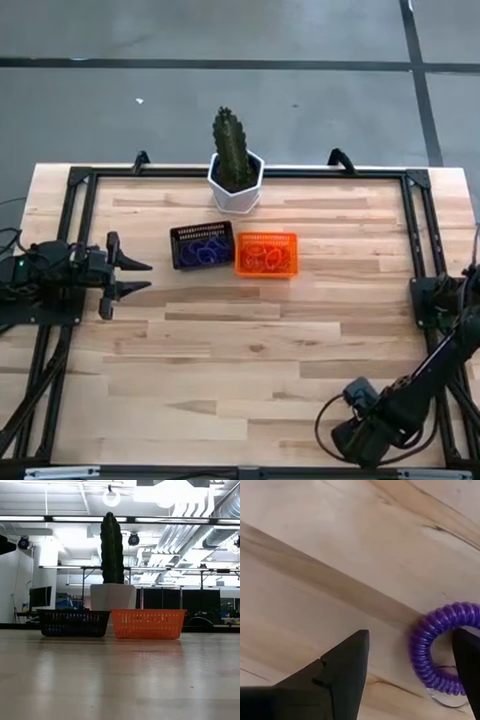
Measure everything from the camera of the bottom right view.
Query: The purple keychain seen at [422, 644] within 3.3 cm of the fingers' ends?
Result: yes
